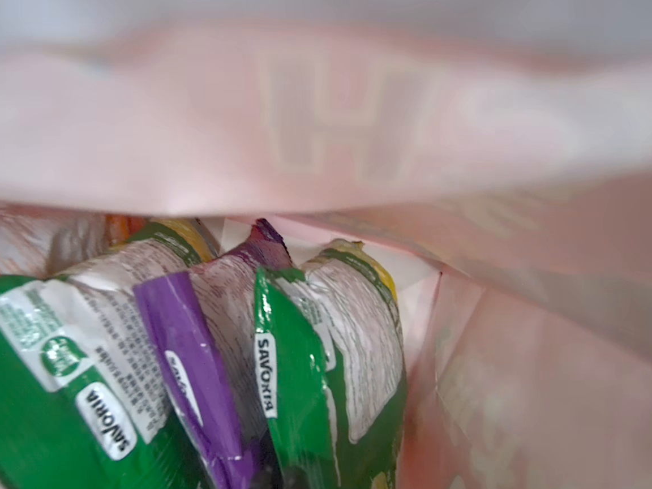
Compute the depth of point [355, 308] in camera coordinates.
Approx. 5 in
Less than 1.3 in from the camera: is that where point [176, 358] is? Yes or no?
No
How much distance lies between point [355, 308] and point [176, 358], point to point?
Approx. 2 in
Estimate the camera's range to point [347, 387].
Approx. 4 in
